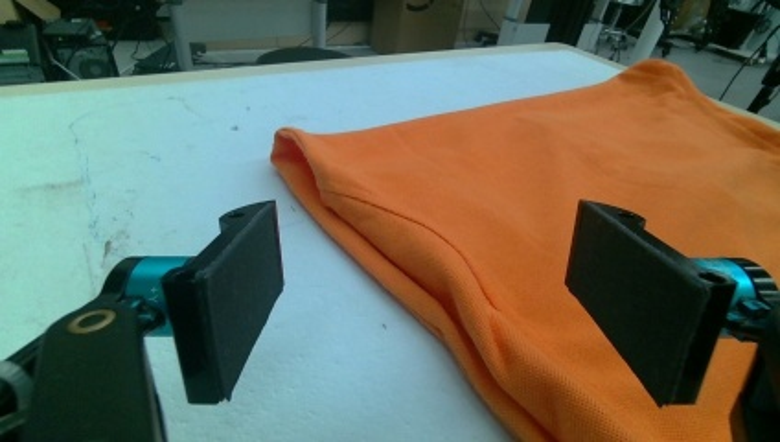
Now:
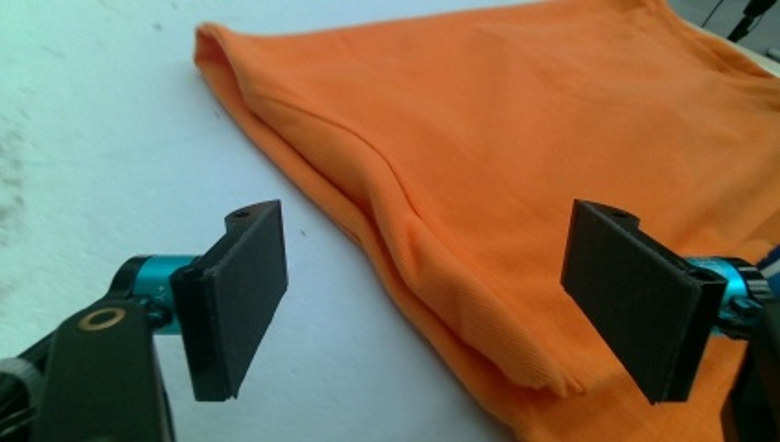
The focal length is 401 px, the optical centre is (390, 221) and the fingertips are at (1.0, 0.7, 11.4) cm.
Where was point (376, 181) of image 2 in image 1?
[454, 275]
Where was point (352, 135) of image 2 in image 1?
[425, 229]
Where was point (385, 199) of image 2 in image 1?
[465, 293]
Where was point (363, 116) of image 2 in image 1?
[429, 208]
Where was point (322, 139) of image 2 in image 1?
[398, 233]
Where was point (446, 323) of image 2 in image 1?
[541, 424]
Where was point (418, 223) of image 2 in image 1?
[500, 318]
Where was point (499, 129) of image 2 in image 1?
[557, 216]
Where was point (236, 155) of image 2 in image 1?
[313, 248]
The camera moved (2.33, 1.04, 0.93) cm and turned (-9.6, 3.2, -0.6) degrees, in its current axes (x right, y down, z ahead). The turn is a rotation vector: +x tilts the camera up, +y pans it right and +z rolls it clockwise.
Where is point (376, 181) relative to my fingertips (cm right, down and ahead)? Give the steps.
In image 1: (454, 275)
Lens distortion: small
With the camera's turn undone = (454, 275) rotated by (9.6, -3.2, 0.6) degrees = (431, 208)
Shift in x = 431 - 376 = 55 px
Pixels from centre = 431 - 390 = 41 px
Depth = (focal length * move right - pixels from centre * move ahead) / shift = (401 * 2.33 - 41 * 0.93) / 55 = (934.33 - 38.13) / 55 = 896.2 / 55 = 16.3 cm
Right of the camera = (x - centre x) * depth / focal length = (376 - 390) * 16.3 / 401 = -0.6 cm
Down from the camera = (y - centre y) * depth / focal length = (181 - 221) * 16.3 / 401 = -1.6 cm
Offset = (right, down, depth) - fingertips = (-0.6, -1.6, 16.3) - (1.0, 0.7, 11.4) = (-1.6, -2.3, 4.9) cm
If I closed now, would that point be between the fingertips? no
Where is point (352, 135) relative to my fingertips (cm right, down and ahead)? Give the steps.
In image 1: (425, 229)
Lens distortion: small
With the camera's turn undone = (425, 229) rotated by (9.6, -3.2, 0.6) degrees = (403, 162)
Shift in x = 403 - 352 = 51 px
Pixels from centre = 403 - 390 = 13 px
Depth = (focal length * move right - pixels from centre * move ahead) / shift = (401 * 2.33 - 13 * 0.93) / 51 = (934.33 - 12.09) / 51 = 922.24 / 51 = 18.1 cm
Right of the camera = (x - centre x) * depth / focal length = (352 - 390) * 18.1 / 401 = -1.7 cm
Down from the camera = (y - centre y) * depth / focal length = (135 - 221) * 18.1 / 401 = -3.9 cm
Offset = (right, down, depth) - fingertips = (-1.7, -3.9, 18.1) - (1.0, 0.7, 11.4) = (-2.7, -4.6, 6.7) cm
If I closed now, would that point be between the fingertips? no
